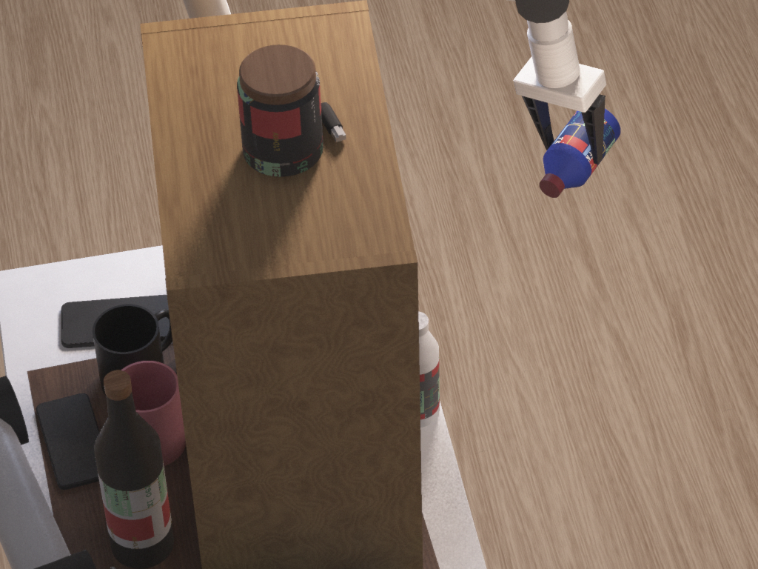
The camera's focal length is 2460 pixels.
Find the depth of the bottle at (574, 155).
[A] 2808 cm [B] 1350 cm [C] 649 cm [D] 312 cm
D
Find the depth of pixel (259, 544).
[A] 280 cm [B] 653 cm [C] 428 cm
A
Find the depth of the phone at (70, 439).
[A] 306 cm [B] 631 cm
A
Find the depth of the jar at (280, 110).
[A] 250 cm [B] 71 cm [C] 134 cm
A
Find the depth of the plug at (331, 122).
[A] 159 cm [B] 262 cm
B
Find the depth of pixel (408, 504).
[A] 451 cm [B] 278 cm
B
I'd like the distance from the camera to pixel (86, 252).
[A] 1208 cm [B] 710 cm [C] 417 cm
C
